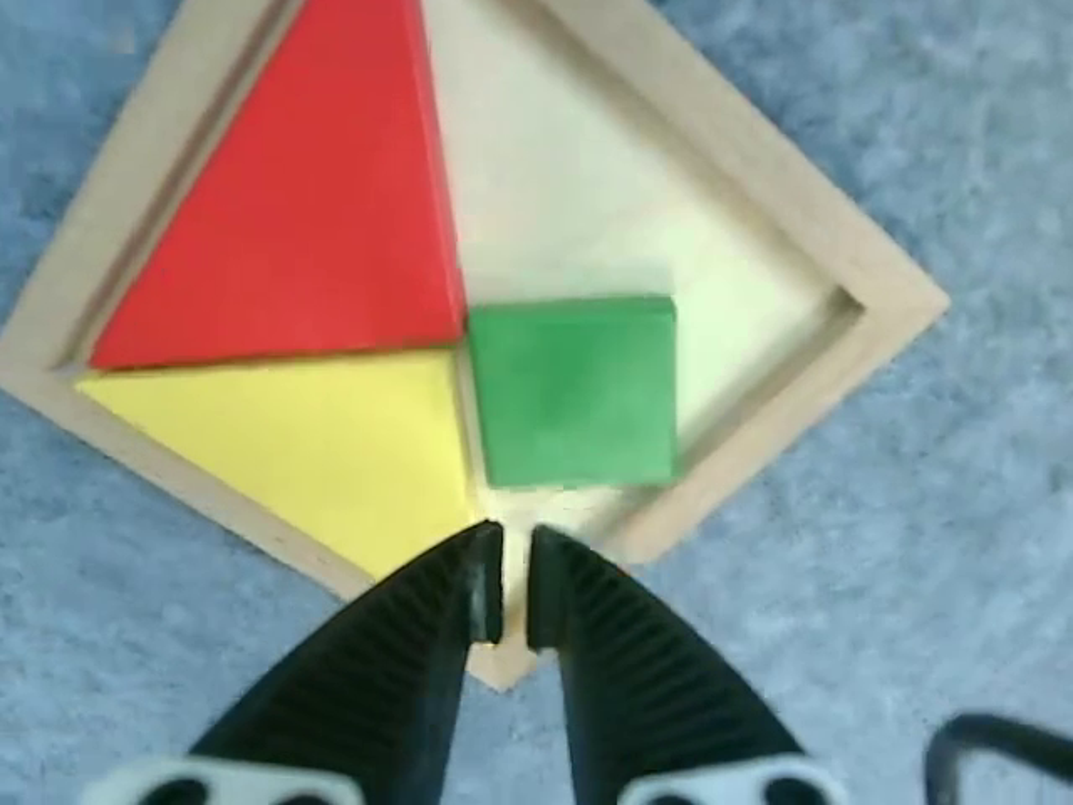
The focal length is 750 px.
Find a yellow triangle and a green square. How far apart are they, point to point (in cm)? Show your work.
Yellow triangle: pixel (304, 455), depth ≈ 14.1 cm
Green square: pixel (574, 391), depth ≈ 13.2 cm
Gap in the image plane ≈ 5.1 cm
Depth gap = 14.1 − 13.2 = 0.9 cm
Straight-line distance = √(gap in the image plane² + depth gap²) = √(5.1² + 0.9²) = 5.2 cm
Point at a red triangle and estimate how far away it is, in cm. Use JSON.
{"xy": [304, 235], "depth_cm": 12.2}
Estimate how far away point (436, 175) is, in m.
0.119
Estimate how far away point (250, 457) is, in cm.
14.1
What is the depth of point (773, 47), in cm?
11.7
